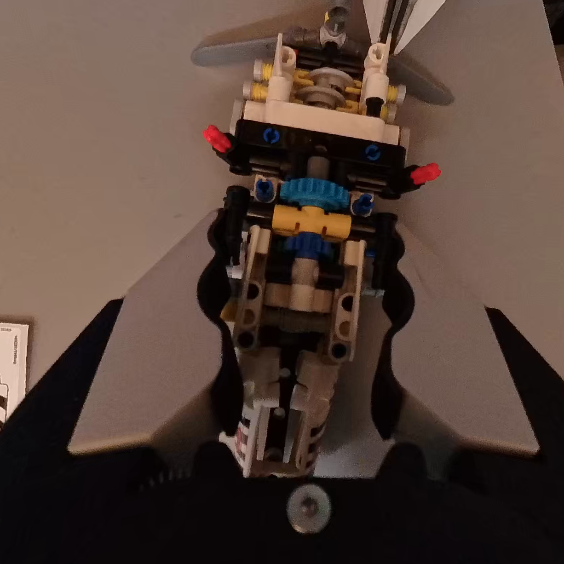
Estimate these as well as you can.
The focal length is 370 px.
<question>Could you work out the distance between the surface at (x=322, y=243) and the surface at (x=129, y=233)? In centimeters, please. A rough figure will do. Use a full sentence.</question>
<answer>The surface at (x=129, y=233) lies at a distance from the surface at (x=322, y=243) of about 10 centimetres.</answer>
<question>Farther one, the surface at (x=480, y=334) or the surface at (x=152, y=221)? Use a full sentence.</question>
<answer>Ranking the surface at (x=480, y=334) and the surface at (x=152, y=221) by depth, the farther comes out as the surface at (x=152, y=221).</answer>
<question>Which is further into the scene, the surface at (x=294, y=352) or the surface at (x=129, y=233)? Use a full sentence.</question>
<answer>Of the surface at (x=294, y=352) and the surface at (x=129, y=233), the camera is farther from the surface at (x=129, y=233).</answer>
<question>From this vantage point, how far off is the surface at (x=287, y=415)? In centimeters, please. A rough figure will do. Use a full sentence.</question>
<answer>The surface at (x=287, y=415) appears at a camera distance of 13 centimetres.</answer>
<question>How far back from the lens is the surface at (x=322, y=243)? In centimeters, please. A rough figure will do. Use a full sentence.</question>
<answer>The range from the camera to the surface at (x=322, y=243) is 11 centimetres.</answer>
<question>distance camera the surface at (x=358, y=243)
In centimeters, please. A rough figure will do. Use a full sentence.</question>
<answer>Measured from the camera, the surface at (x=358, y=243) is 11 centimetres away.</answer>
